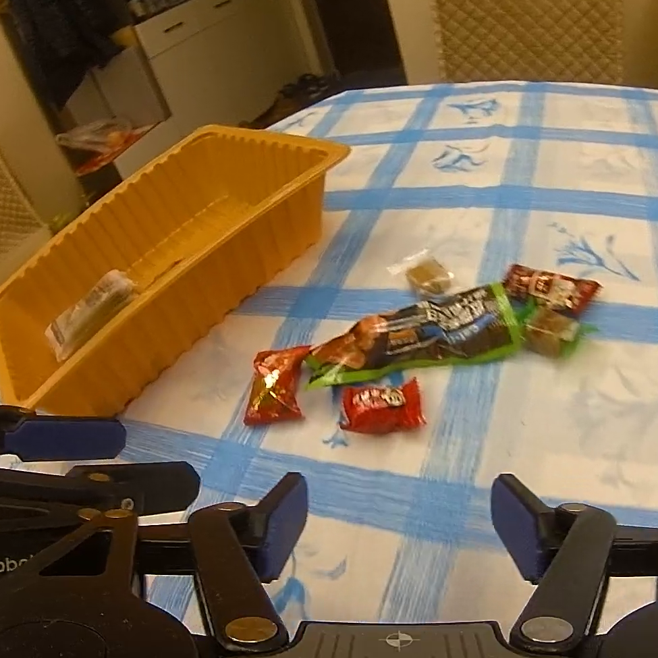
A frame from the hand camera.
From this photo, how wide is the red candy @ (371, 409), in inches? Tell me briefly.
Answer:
The width across the red candy @ (371, 409) works out to 0.8 inches.
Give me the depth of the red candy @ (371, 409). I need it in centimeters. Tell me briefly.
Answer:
The red candy @ (371, 409) sits 22.8 centimeters from the camera.
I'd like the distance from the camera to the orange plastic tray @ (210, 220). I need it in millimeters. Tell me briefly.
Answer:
The distance from the camera to the orange plastic tray @ (210, 220) is 415 millimeters.
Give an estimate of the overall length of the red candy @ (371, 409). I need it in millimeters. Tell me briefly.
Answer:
The object referred to as the red candy @ (371, 409) is roughly 36 millimeters long.
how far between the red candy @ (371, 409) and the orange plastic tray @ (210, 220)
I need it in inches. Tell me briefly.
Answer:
The distance separating the red candy @ (371, 409) and the orange plastic tray @ (210, 220) is roughly 11.2 inches.
